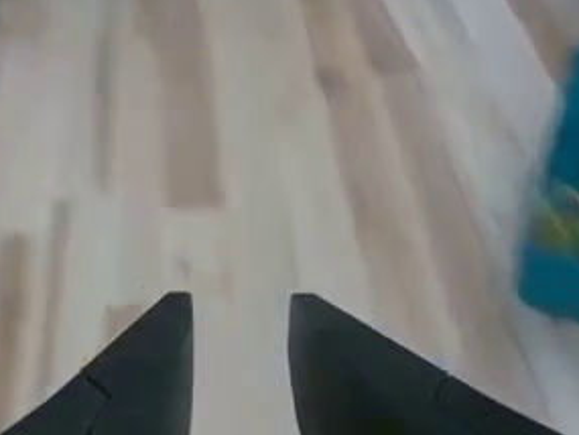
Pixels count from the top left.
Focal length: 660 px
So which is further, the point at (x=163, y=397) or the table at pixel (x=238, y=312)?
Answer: Of the point at (x=163, y=397) and the table at pixel (x=238, y=312), the one with the larger depth is the table at pixel (x=238, y=312).
